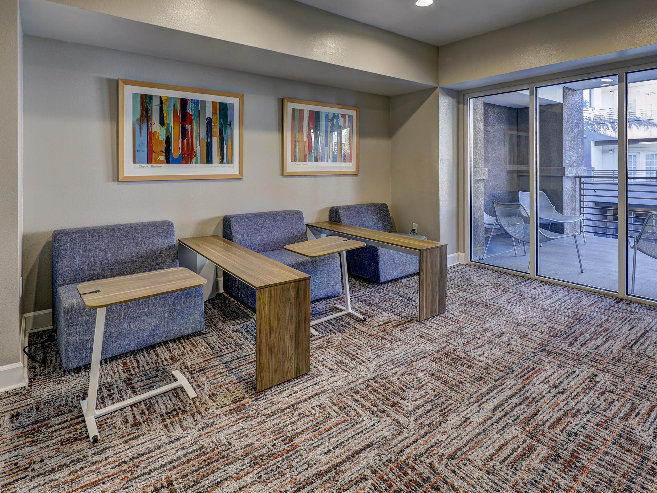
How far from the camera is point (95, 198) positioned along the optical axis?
271cm

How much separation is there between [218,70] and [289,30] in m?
0.68

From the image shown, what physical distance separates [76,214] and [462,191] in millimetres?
3202

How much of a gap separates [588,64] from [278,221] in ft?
8.41

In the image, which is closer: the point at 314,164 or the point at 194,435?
the point at 194,435

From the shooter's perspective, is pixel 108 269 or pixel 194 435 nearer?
pixel 194 435

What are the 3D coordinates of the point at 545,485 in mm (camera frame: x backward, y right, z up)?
(-1299, 691, -757)

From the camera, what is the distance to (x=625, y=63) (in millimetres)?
2810

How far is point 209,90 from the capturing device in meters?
3.04

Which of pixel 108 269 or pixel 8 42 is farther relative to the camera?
pixel 108 269

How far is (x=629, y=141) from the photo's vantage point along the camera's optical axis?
284 centimetres

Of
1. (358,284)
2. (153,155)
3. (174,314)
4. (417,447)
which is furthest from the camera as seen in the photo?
(358,284)

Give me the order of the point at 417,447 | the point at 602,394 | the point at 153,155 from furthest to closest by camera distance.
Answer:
the point at 153,155 > the point at 602,394 > the point at 417,447

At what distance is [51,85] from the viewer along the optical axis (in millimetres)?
2516

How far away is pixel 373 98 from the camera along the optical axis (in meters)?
4.08

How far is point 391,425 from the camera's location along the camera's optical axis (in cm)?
162

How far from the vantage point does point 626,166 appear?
113 inches

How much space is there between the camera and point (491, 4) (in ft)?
9.12

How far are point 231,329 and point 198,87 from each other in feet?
5.71

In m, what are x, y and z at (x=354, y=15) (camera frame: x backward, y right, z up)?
(-2.97, 0.19, 1.65)

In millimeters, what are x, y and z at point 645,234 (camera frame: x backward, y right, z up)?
(-2841, 2216, 87)

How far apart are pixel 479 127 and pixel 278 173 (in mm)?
1953

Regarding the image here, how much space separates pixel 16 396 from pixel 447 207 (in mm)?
3406
